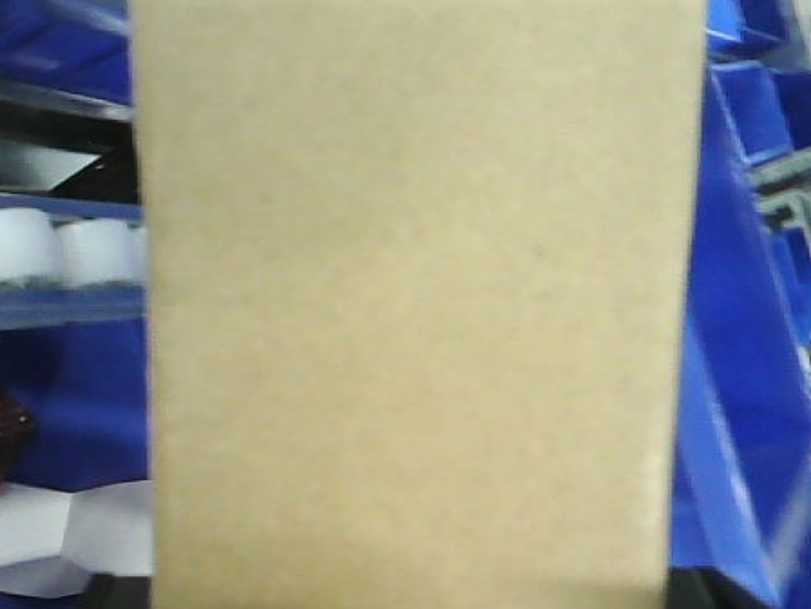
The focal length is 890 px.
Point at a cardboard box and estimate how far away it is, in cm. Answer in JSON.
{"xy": [411, 309], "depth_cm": 7.6}
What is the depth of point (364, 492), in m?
0.080
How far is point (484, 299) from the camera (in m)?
0.076
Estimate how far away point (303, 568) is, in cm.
8.3
